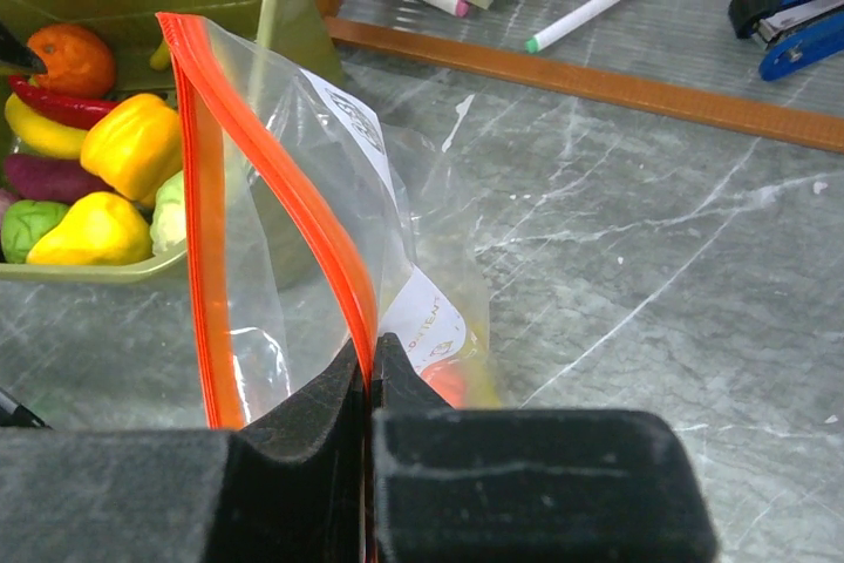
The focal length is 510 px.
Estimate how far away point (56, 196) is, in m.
0.435
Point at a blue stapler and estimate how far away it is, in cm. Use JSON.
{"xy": [801, 29], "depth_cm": 33.3}
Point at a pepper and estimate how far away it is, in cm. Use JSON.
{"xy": [131, 146], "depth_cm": 39.1}
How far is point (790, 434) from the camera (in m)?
0.325
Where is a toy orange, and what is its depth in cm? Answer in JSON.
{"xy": [73, 52], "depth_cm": 45.7}
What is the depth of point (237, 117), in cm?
13.1
